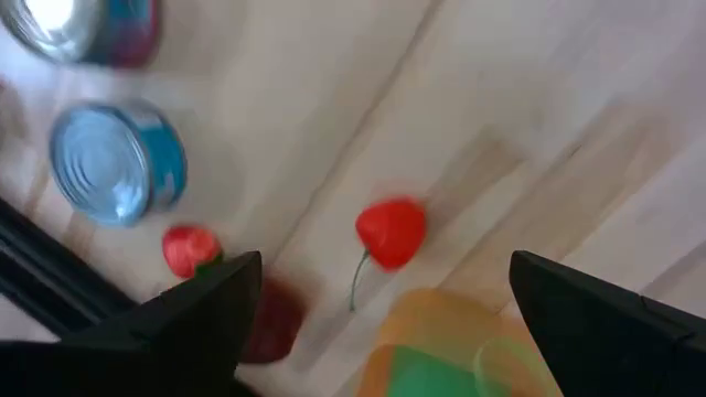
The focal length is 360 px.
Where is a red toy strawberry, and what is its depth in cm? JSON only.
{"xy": [190, 242], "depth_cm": 25.8}
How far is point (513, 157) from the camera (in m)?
0.20
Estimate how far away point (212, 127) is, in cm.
24.2
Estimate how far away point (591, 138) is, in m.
0.19
